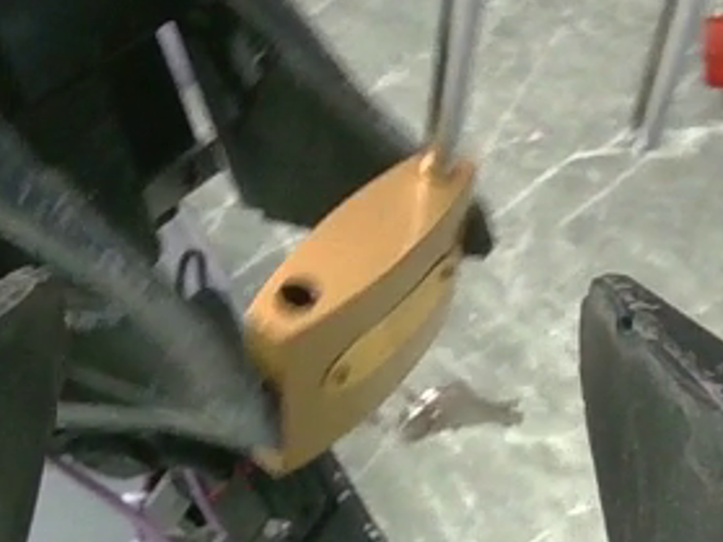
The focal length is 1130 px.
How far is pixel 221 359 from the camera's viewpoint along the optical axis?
20.1 centimetres

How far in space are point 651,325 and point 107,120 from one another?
0.552 feet

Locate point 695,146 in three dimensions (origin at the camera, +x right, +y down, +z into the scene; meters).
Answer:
(0.160, -0.060, 0.536)

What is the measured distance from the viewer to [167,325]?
201mm

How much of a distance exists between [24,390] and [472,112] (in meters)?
0.530

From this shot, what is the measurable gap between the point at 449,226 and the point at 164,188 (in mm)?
91

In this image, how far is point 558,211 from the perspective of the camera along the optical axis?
584mm

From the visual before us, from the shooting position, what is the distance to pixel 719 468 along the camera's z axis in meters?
0.094

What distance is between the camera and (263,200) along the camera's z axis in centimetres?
27.3

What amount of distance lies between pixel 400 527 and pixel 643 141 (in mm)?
238

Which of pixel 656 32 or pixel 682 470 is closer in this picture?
pixel 682 470

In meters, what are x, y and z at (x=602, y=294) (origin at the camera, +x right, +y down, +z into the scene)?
(0.029, 0.003, 0.135)

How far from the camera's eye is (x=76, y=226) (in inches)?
8.05

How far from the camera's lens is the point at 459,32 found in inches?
7.60

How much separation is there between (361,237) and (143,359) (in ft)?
0.157

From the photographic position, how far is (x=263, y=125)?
0.256 meters

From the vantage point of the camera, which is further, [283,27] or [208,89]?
[208,89]

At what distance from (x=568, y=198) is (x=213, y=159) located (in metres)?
0.328

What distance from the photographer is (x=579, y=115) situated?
23.23 inches

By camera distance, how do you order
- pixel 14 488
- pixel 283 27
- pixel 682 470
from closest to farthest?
pixel 682 470 < pixel 14 488 < pixel 283 27

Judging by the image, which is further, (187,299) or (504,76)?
(504,76)

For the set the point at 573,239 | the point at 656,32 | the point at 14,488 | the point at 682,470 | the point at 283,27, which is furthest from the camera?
the point at 573,239

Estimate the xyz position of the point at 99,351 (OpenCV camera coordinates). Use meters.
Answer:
(-0.051, 0.015, 0.224)
